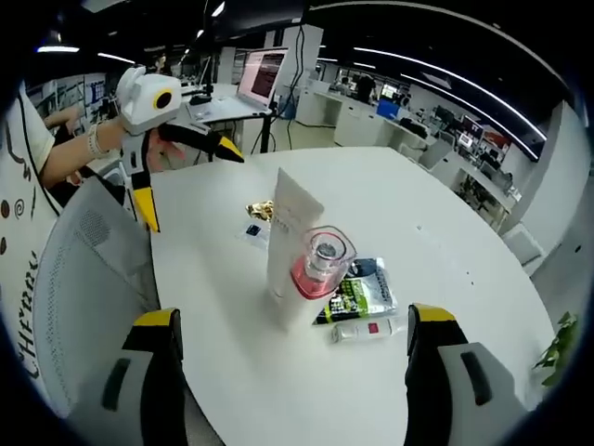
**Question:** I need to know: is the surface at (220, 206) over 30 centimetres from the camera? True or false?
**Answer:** True.

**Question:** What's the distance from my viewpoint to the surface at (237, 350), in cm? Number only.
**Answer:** 21

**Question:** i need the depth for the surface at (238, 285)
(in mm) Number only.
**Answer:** 277

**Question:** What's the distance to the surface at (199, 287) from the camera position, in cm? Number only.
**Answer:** 26

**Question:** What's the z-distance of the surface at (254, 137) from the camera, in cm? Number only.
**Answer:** 202

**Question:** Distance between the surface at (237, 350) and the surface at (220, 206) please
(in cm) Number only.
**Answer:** 29

